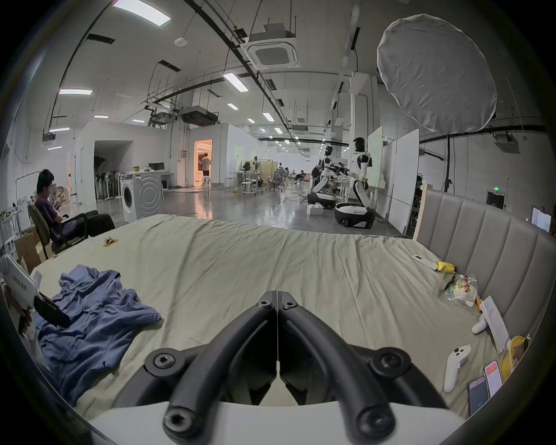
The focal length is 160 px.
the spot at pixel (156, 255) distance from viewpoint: 0.5 m
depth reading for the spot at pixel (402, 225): 2.2 m
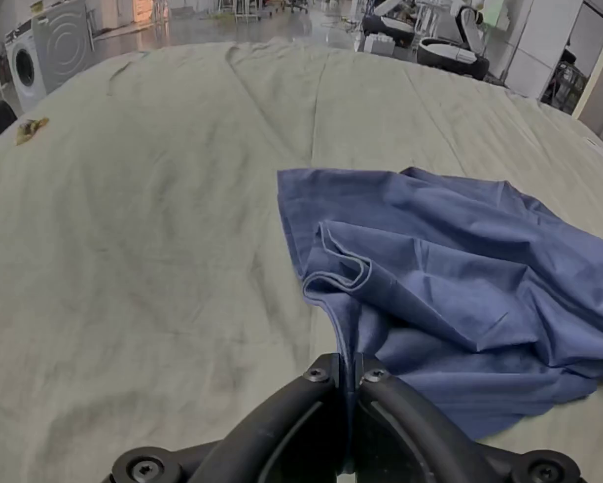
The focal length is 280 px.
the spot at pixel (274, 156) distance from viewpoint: 0.3 m
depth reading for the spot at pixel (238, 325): 0.2 m
